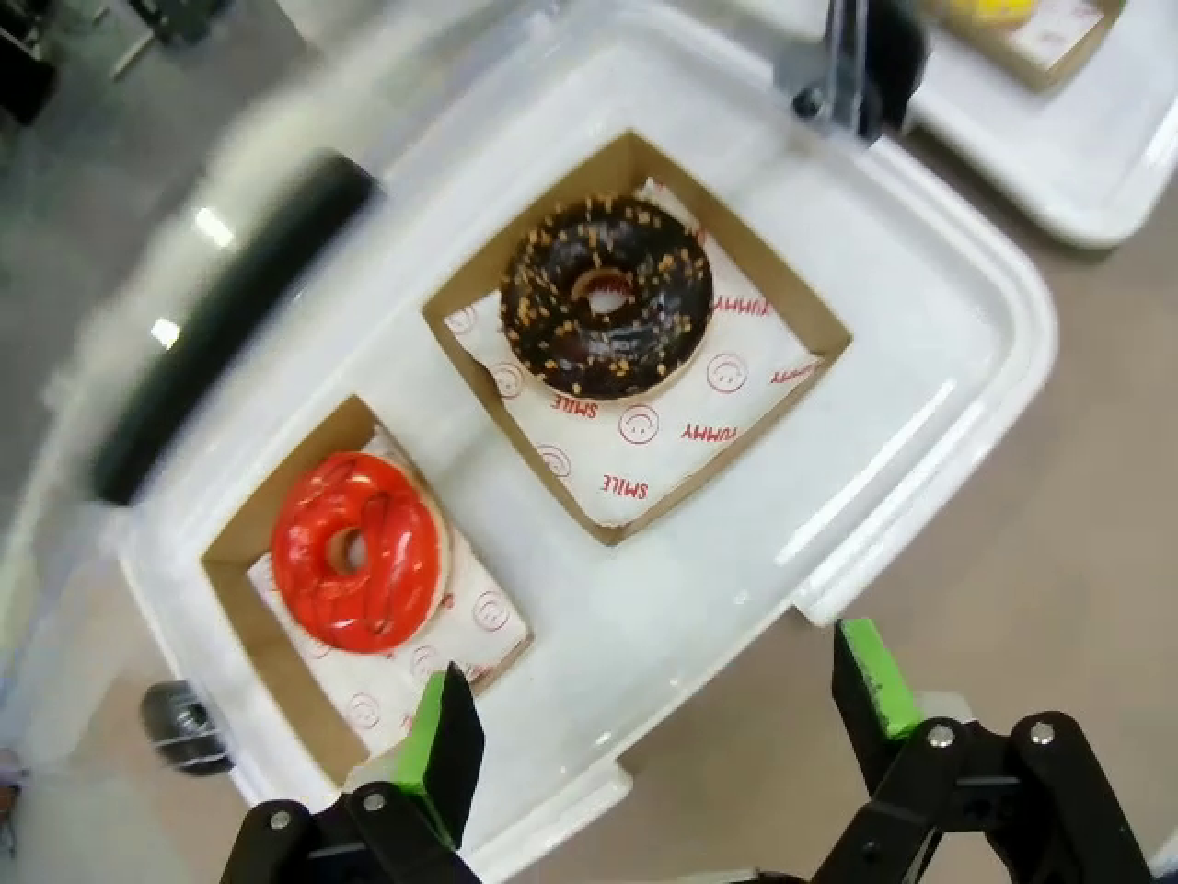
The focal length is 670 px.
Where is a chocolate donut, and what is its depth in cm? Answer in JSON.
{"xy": [615, 244], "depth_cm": 27.0}
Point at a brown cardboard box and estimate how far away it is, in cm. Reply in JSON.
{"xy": [628, 161], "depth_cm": 28.0}
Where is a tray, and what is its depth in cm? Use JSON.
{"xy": [947, 312], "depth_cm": 26.2}
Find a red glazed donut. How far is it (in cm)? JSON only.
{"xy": [361, 608], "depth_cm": 27.3}
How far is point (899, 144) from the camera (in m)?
0.28
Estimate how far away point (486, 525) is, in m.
0.30
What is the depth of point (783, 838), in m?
0.26
